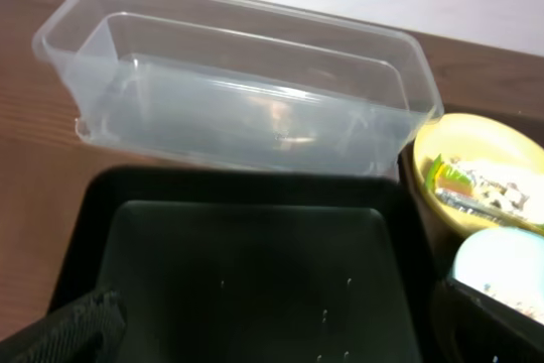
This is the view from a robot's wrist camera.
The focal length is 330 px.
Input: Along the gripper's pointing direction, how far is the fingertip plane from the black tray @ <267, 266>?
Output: Approx. 14.3 cm.
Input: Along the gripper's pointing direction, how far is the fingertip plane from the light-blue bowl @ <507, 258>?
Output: Approx. 15.1 cm.
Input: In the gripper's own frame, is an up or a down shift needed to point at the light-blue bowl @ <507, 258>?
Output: Go down.
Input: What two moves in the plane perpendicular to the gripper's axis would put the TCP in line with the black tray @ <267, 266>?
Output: Go 0.6 cm left and 11.1 cm down.
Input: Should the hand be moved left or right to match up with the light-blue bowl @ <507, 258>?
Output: Right, as far as I can tell.
